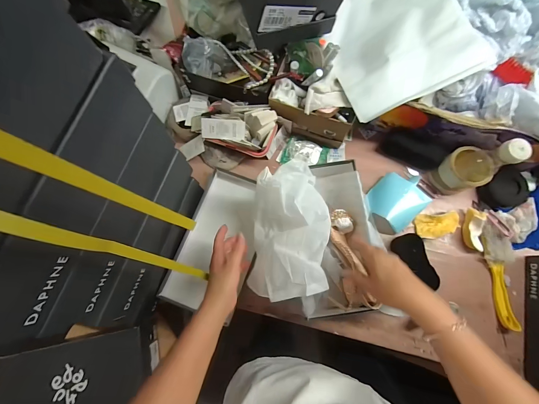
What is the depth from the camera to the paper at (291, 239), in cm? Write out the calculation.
Edges: (291, 159), (291, 298)
Actual size across the line of sight ≈ 25.6 cm
Size in pixels = 298 - 159 = 139 px
Focal length ≈ 260 px
Depth = focal length · actual size / size in pixels = 260 · 25.6 / 139 = 47.9 cm
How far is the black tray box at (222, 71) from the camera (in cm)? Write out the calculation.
Edges: (180, 63), (273, 81)
Actual size across the line of sight ≈ 21.2 cm
Size in pixels = √((273 - 180)² + (81 - 63)²) = 95 px
Depth = focal length · actual size / size in pixels = 260 · 21.2 / 95 = 58.0 cm
